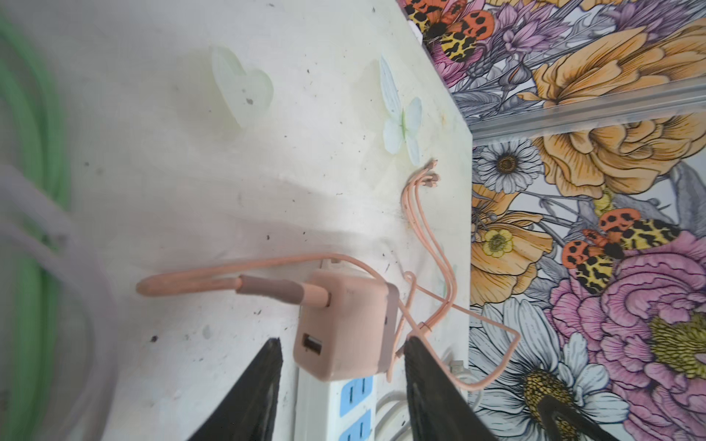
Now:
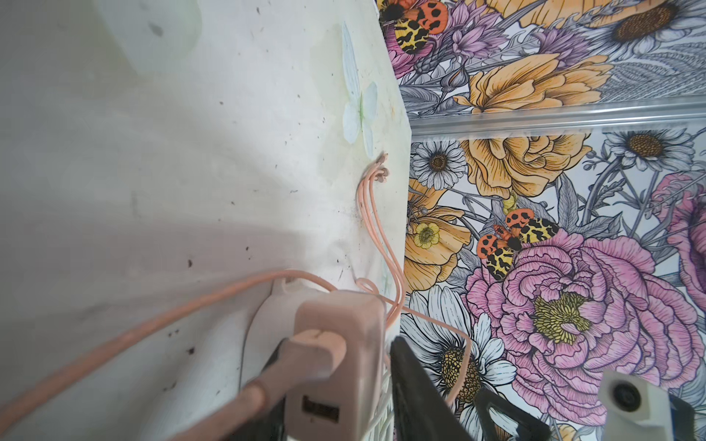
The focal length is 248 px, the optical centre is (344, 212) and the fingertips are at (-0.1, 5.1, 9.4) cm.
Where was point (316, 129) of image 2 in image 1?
[357, 145]
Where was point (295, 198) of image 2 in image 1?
[340, 199]
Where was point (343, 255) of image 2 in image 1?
[389, 251]
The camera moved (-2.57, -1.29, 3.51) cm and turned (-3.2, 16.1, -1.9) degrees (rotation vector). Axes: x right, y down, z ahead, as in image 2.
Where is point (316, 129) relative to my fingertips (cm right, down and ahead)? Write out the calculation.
In image 1: (357, 145)
Lens distortion: small
With the camera's turn undone = (357, 145) rotated by (3.2, -16.1, 1.9) degrees = (288, 127)
Disparity in x = 288 − 316 = -28 px
Pixels from centre = 288 − 344 = -56 px
Depth = (focal length × move right − pixels from centre × move ahead) / disparity = (248 × (-2.57) − (-56) × 3.51) / (-28) = (-637.36 − (-196.56)) / (-28) = -440.8 / (-28) = 15.7 cm
Right of the camera ≈ -1.7 cm
Down from the camera ≈ -4.9 cm
From the fingertips = (right, down, depth) − fingertips = (-1.7, -4.9, 15.7) − (-0.1, 5.1, 9.4) = (-1.6, -10.0, 6.3) cm
Between the fingers? no
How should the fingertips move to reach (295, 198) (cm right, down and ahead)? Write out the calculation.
In image 1: (340, 199)
Lens distortion: small
With the camera's turn undone = (340, 199) rotated by (3.2, -16.1, 1.9) degrees = (269, 183)
Disparity in x = 269 − 295 = -26 px
Pixels from centre = 269 − 344 = -75 px
Depth = (focal length × move right − pixels from centre × move ahead) / disparity = (248 × (-2.57) − (-75) × 3.51) / (-26) = (-637.36 − (-263.25)) / (-26) = -374.11 / (-26) = 14.4 cm
Right of the camera = (x − centre x) × depth / focal length = (295 − 344) × 14.4 / 248 = -2.8 cm
Down from the camera = (y − centre y) × depth / focal length = (198 − 212) × 14.4 / 248 = -0.8 cm
From the fingertips = (right, down, depth) − fingertips = (-2.8, -0.8, 14.4) − (-0.1, 5.1, 9.4) = (-2.7, -5.9, 5.0) cm
Between the fingers? no
